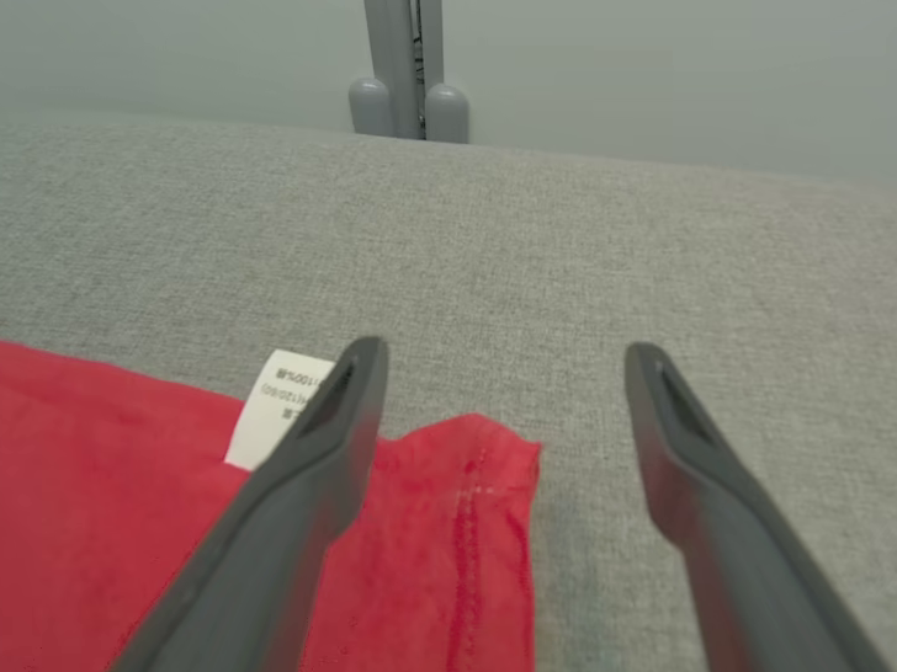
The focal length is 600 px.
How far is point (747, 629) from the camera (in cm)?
6.2
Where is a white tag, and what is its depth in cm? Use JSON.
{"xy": [293, 372], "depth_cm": 16.5}
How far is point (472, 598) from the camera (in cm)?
11.8
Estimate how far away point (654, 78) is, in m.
0.50
